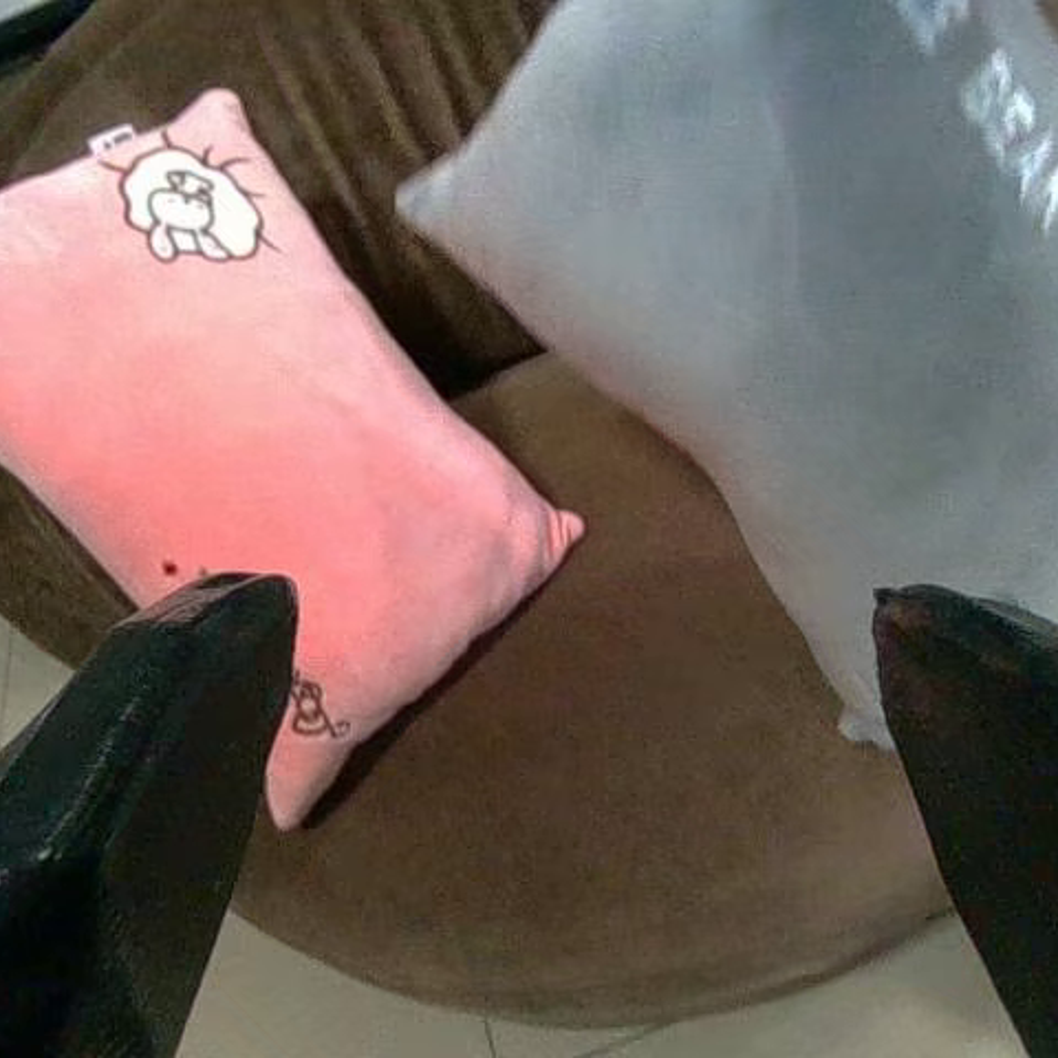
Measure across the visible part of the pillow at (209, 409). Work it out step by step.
Real span: about 36.8 cm
Edge pixels: (7, 190), (447, 666)
Span in pixels = sqrt((447 - 7)^2 + (666 - 190)^2) = 648 px
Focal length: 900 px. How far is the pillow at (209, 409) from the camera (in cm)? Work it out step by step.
Depth = focal length * real span / span in pixels = 900 * 36.8 / 648 = 51.1 cm
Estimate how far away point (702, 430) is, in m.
0.408
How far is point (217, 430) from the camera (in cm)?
49.8
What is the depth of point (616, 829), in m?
0.508
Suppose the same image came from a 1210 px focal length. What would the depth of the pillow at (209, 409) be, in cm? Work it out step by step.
Depth = focal length * real span / span in pixels = 1210 * 36.8 / 648 = 68.7 cm
